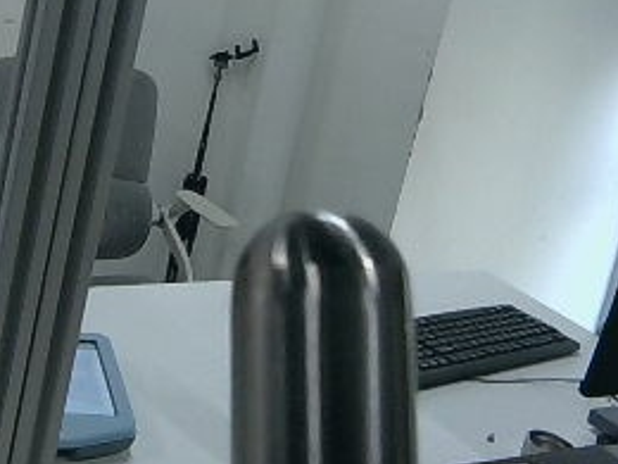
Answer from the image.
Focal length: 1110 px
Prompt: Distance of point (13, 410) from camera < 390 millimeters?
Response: no

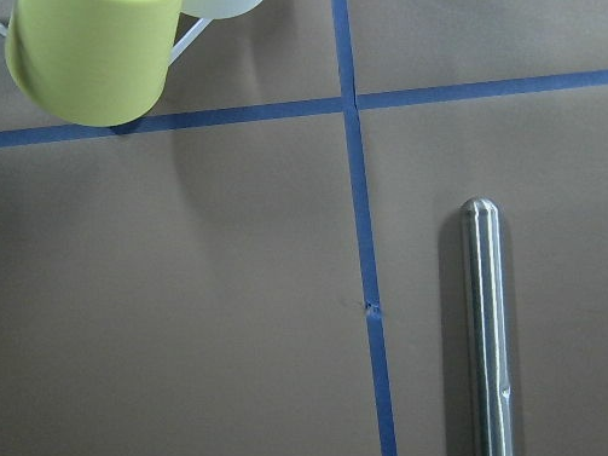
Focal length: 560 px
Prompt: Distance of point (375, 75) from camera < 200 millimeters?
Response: no

